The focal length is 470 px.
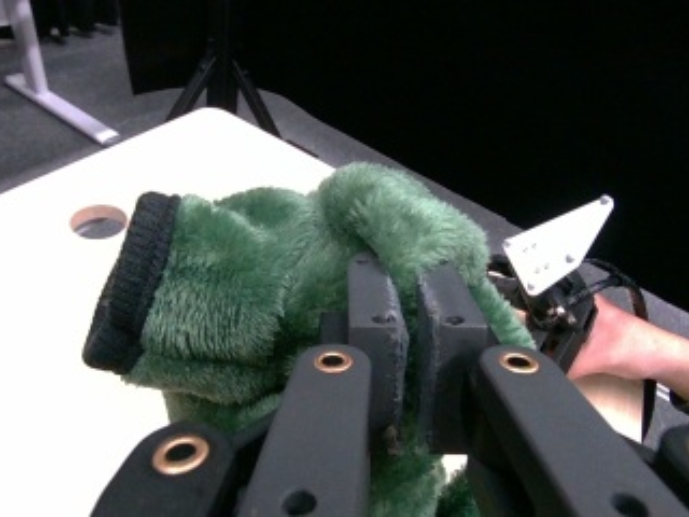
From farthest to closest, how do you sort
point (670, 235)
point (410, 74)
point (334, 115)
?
point (334, 115) > point (410, 74) > point (670, 235)

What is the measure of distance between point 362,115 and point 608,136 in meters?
0.57

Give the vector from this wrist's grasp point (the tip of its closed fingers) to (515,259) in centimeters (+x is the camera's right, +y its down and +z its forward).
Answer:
(12.0, -0.7, 24.5)

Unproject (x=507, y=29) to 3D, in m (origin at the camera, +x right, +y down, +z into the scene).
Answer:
(0.296, -0.417, 0.838)

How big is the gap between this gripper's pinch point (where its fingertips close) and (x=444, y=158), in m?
0.99

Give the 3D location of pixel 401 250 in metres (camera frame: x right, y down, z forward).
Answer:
(0.013, -0.002, 0.106)

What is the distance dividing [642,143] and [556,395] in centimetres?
86.9

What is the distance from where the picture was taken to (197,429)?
61mm

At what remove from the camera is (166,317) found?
11.0 centimetres

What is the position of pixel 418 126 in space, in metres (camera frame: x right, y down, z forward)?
(0.169, -0.301, 1.059)

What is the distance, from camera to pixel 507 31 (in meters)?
0.84

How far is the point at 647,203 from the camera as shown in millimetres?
800

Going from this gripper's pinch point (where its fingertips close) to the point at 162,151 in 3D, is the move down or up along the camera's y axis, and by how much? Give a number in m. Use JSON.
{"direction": "up", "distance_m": 0.128}

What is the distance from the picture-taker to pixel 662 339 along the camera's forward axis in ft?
1.32

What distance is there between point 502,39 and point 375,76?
12.68 inches

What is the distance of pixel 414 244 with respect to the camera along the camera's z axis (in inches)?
4.18

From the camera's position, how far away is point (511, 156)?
0.93 meters

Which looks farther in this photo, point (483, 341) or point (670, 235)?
point (670, 235)

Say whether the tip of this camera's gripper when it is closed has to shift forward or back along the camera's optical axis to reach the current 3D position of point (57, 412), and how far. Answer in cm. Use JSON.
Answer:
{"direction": "forward", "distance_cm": 19.9}

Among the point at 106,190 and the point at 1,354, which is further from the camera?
the point at 106,190

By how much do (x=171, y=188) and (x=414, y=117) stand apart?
70.6cm

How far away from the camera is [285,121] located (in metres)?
1.79

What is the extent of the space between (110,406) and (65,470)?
4.6 centimetres

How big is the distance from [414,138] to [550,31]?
1.208ft

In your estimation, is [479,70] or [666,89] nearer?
[666,89]

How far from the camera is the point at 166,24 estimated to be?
136.7 centimetres

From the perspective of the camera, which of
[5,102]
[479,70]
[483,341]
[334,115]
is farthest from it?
[5,102]
